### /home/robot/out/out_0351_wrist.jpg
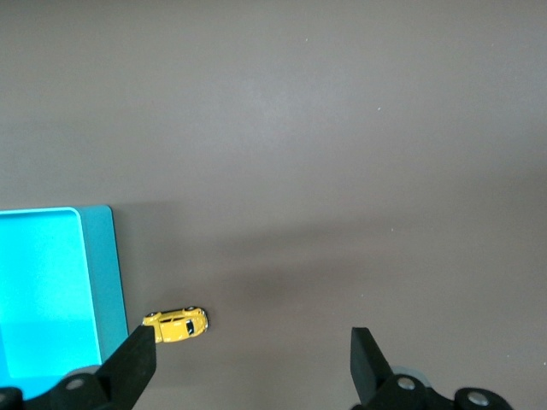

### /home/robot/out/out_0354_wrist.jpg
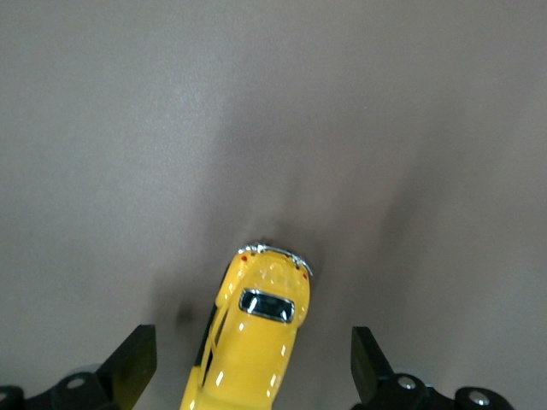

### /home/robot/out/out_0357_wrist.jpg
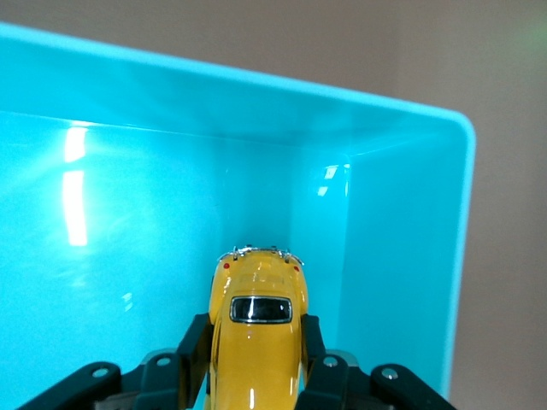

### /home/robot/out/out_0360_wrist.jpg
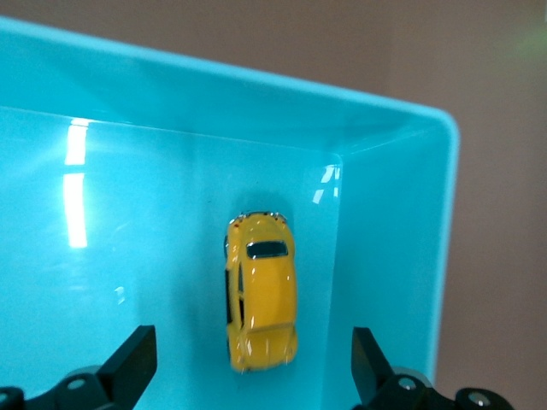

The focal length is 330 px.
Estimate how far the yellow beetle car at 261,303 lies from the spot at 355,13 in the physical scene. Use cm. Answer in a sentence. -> From the spot at 355,13 to the yellow beetle car at 261,303 it is 20.5 cm.
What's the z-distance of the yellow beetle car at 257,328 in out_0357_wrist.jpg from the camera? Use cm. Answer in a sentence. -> The yellow beetle car at 257,328 in out_0357_wrist.jpg sits 13.8 cm from the camera.
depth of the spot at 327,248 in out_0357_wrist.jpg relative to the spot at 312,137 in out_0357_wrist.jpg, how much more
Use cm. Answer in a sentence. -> How much farther the spot at 327,248 in out_0357_wrist.jpg is than the spot at 312,137 in out_0357_wrist.jpg from the camera: 3.8 cm.
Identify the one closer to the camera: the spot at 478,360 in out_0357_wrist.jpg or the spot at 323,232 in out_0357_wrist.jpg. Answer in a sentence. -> Of the spot at 478,360 in out_0357_wrist.jpg and the spot at 323,232 in out_0357_wrist.jpg, the lower depth value goes to the spot at 323,232 in out_0357_wrist.jpg.
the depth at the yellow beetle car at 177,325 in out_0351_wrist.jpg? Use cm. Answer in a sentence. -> The distance between the camera and the yellow beetle car at 177,325 in out_0351_wrist.jpg comes out to 52.9 cm.
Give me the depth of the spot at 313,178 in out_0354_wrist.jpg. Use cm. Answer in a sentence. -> Measured from the camera, the spot at 313,178 in out_0354_wrist.jpg is 17.1 cm away.
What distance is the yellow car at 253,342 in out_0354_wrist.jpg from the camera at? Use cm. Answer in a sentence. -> The distance from the camera to the yellow car at 253,342 in out_0354_wrist.jpg is 13.3 cm.
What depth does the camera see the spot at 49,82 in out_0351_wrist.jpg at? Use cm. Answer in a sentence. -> Along the camera's viewing axis, the spot at 49,82 in out_0351_wrist.jpg is 49.4 cm out.
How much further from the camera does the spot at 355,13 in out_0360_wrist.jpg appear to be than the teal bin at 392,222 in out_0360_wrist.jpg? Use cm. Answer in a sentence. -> Measured from the camera, the spot at 355,13 in out_0360_wrist.jpg sits behind the teal bin at 392,222 in out_0360_wrist.jpg by 3.8 cm.
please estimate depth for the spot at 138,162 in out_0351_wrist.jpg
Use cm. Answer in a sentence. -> From where the picture was taken, the spot at 138,162 in out_0351_wrist.jpg is about 51.2 cm away.
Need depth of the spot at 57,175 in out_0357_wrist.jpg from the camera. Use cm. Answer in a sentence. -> The depth of the spot at 57,175 in out_0357_wrist.jpg is 17.9 cm.
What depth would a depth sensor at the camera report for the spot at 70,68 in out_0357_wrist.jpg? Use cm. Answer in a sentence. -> From where the picture was taken, the spot at 70,68 in out_0357_wrist.jpg is about 11.4 cm away.
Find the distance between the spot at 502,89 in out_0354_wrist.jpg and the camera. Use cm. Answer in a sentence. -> Looking through the camera, the spot at 502,89 in out_0354_wrist.jpg is about 16.8 cm away.
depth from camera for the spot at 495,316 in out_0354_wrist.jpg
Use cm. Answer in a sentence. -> Relative to the camera, the spot at 495,316 in out_0354_wrist.jpg sits at a depth of 18.4 cm.
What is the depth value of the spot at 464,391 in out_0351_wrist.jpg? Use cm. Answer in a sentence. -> The camera is separated from the spot at 464,391 in out_0351_wrist.jpg by 10.1 cm.
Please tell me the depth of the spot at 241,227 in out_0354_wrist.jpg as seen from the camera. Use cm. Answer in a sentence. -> The spot at 241,227 in out_0354_wrist.jpg lies at roughly 17.1 cm from the camera.
